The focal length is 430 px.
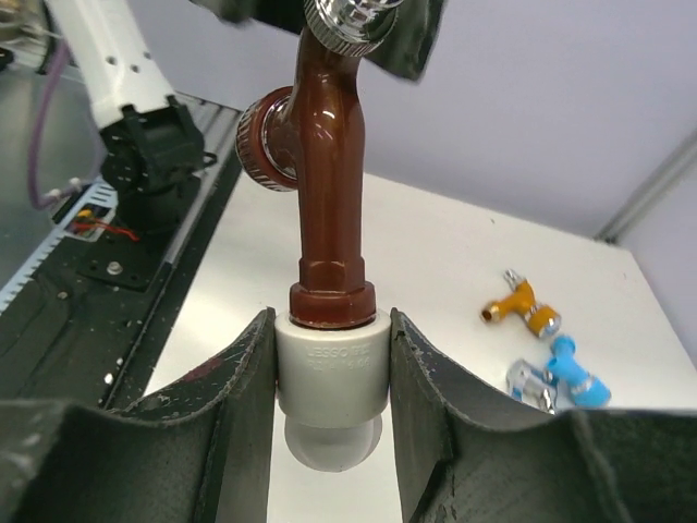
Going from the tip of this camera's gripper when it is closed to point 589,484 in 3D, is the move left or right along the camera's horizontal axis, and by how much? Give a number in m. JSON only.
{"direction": "right", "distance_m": 0.023}

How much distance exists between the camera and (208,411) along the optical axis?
0.068 metres

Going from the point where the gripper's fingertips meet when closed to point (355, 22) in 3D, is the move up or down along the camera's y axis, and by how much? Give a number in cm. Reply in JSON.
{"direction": "up", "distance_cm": 8.1}

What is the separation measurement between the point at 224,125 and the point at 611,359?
0.669m

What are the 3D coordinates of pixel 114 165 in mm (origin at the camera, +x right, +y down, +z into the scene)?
(-222, -95, 402)

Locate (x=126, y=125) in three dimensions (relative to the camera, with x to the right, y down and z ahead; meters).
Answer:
(-0.196, -0.123, 0.374)

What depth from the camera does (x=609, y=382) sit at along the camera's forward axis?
0.543 metres

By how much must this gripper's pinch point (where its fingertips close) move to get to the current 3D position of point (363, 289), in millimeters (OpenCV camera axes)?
(8, -13, -19)

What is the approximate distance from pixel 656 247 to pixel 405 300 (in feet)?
1.676

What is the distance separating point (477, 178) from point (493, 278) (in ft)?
0.809

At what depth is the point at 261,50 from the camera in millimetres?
656

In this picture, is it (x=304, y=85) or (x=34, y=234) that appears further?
(x=34, y=234)

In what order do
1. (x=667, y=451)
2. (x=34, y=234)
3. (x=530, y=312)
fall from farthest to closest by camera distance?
(x=530, y=312), (x=34, y=234), (x=667, y=451)

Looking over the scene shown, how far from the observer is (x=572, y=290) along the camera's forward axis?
65.3cm

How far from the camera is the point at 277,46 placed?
65.0 centimetres

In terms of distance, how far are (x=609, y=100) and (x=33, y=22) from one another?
0.925 m

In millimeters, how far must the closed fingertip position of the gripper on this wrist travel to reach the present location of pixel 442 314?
413

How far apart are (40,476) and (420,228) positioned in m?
0.637

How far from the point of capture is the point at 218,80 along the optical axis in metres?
0.693

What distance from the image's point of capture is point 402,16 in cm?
10.7

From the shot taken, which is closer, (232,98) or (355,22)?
(355,22)

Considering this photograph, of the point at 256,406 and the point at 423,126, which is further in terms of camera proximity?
the point at 423,126

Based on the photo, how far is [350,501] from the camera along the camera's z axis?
1.188 feet

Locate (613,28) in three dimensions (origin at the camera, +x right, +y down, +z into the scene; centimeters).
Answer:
(37.8, -33.6, 60.0)

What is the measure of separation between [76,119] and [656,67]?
0.846 metres

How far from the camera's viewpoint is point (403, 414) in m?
0.108

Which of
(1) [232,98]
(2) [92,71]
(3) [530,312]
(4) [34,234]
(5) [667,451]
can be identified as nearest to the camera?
(5) [667,451]
